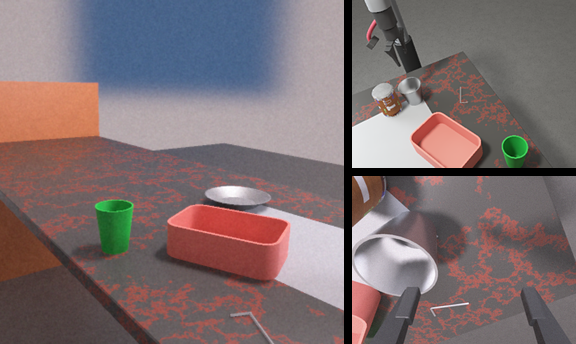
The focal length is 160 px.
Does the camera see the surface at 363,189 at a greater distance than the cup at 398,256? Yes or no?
no
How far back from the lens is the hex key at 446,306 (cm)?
33.3 centimetres
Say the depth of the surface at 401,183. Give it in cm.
19.2 centimetres
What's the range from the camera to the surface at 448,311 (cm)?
35.0 centimetres
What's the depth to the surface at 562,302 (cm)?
152.9 centimetres
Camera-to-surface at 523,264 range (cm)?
26.6 centimetres
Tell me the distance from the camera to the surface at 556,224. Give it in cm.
22.0 centimetres
